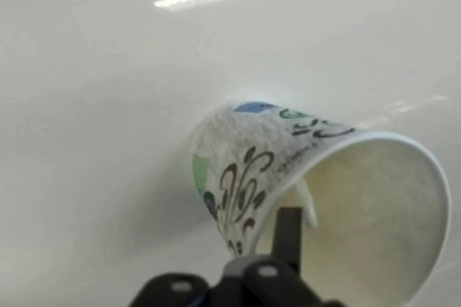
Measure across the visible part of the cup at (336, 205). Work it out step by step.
True size ≈ 13.1 cm
Endpoints: (195, 131), (437, 258)
Size in pixels = √((437 - 195)² + (258 - 131)²) = 273 px
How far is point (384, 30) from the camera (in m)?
0.300
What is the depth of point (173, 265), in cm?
29.3
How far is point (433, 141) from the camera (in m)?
0.350
